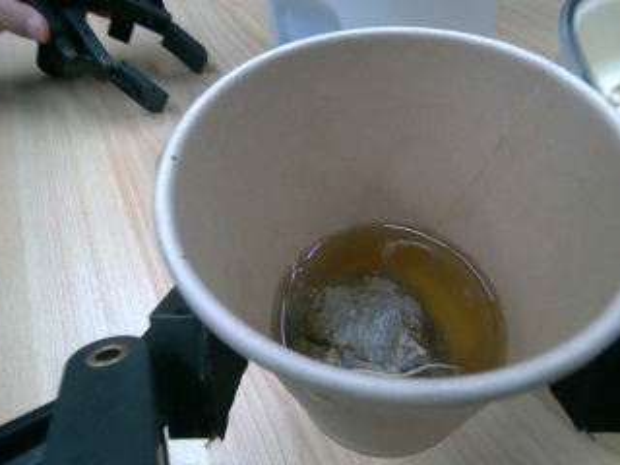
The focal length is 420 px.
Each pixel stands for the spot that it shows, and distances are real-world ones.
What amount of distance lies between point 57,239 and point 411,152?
0.245 m

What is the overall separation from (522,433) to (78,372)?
0.570 ft

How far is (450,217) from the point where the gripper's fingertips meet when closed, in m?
0.030

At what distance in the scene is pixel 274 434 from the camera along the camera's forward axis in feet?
0.596

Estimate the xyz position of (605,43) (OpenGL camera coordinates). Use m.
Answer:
(0.107, 0.069, -0.143)

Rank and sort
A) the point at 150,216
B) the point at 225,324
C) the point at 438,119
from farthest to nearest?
the point at 150,216, the point at 438,119, the point at 225,324

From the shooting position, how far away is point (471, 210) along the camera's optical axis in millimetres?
113

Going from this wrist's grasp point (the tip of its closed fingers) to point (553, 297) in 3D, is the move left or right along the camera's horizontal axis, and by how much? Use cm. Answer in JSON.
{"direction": "right", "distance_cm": 2.9}

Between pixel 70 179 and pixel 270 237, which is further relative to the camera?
pixel 70 179

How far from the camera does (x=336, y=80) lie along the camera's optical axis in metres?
0.091

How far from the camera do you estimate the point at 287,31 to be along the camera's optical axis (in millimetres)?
341

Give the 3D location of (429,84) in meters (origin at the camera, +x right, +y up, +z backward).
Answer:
(0.026, 0.033, -0.091)

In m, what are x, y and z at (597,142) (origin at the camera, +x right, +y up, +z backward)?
(0.050, 0.016, -0.069)

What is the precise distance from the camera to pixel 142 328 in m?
0.223

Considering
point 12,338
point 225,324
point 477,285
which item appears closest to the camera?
point 225,324

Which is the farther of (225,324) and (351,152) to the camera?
(351,152)

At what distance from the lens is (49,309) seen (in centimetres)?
23.8

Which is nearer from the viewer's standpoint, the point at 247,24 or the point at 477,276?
the point at 477,276

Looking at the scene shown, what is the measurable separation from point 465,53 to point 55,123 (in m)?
0.364

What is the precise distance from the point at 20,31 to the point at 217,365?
344 mm

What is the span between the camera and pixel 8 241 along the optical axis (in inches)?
10.81

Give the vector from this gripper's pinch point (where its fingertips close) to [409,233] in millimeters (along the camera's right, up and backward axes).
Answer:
(15, 8, -28)

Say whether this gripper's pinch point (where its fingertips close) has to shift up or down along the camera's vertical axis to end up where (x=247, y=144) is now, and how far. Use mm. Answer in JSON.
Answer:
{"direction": "up", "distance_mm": 27}

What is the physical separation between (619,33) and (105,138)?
331 millimetres

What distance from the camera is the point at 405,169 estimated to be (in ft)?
0.384

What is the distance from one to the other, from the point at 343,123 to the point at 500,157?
1.46 inches

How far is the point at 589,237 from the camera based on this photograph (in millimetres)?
70
